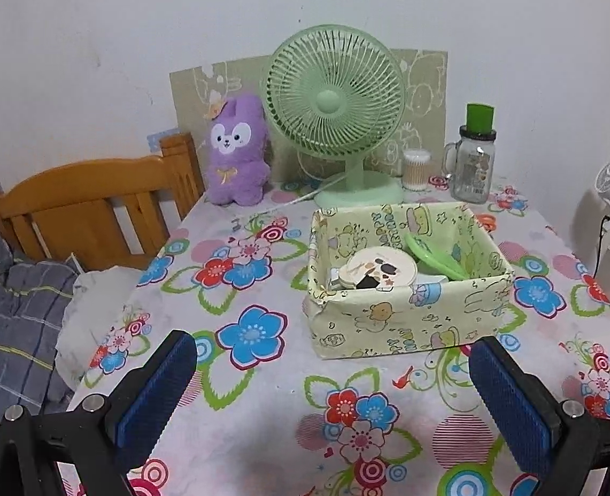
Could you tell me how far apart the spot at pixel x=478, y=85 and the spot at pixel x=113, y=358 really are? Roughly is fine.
The estimated distance from the spot at pixel x=113, y=358 to the spot at pixel x=478, y=85 is 813 millimetres.
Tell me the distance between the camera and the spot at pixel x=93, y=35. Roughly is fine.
Seen from the camera, the spot at pixel x=93, y=35 lies at a depth of 548 millimetres.
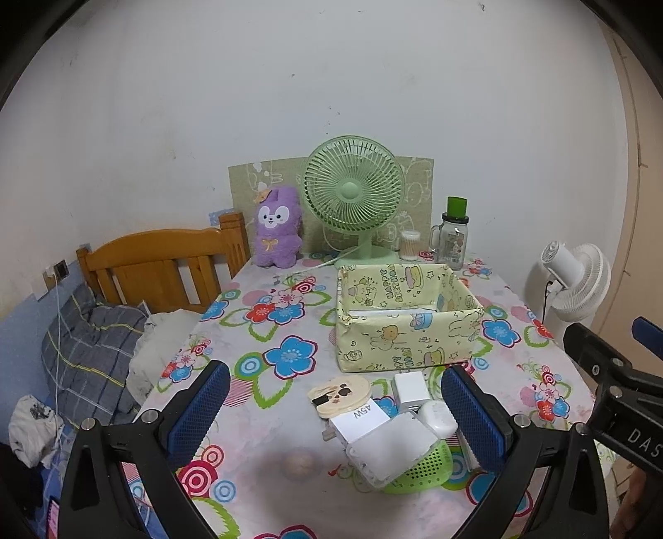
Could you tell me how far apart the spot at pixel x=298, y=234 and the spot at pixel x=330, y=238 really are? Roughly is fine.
The estimated distance from the spot at pixel x=330, y=238 to the spot at pixel x=298, y=234 is 95 millimetres.
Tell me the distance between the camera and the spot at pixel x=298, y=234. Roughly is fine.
Seen from the camera, the spot at pixel x=298, y=234 lies at a depth of 747 millimetres.
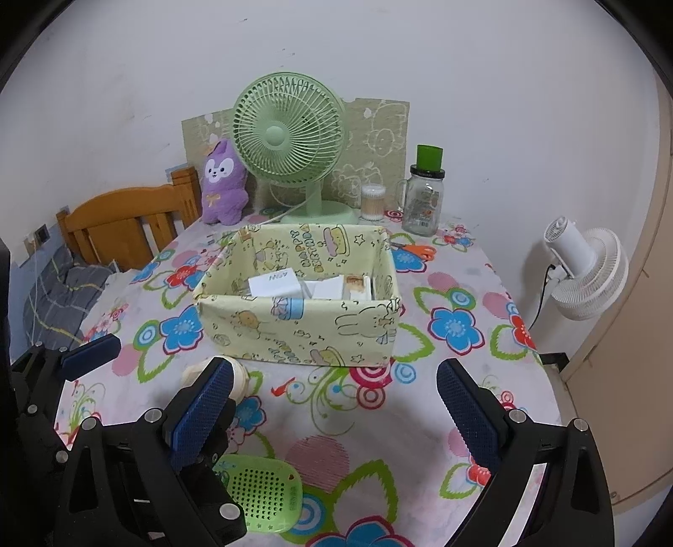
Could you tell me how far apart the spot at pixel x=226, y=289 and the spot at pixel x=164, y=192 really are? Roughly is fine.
The estimated distance from the spot at pixel x=164, y=192 to the spot at pixel x=226, y=289 is 581 millimetres.
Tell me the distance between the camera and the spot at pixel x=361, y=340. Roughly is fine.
Seen from the camera, the spot at pixel x=361, y=340 lies at a depth of 238 millimetres.
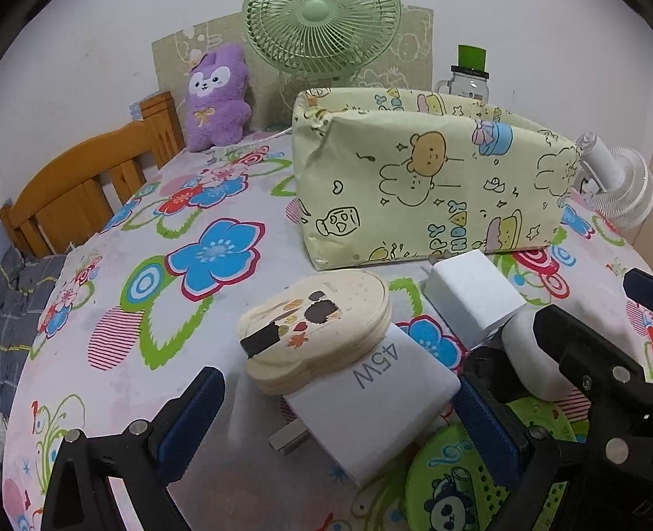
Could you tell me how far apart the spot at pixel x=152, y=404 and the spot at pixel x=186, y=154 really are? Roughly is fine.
The estimated distance from the spot at pixel x=186, y=154 to the spot at pixel x=152, y=404 is 500 millimetres.
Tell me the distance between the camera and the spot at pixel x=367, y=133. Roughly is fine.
Seen from the camera, the spot at pixel x=367, y=133 lies at a depth of 112 millimetres.
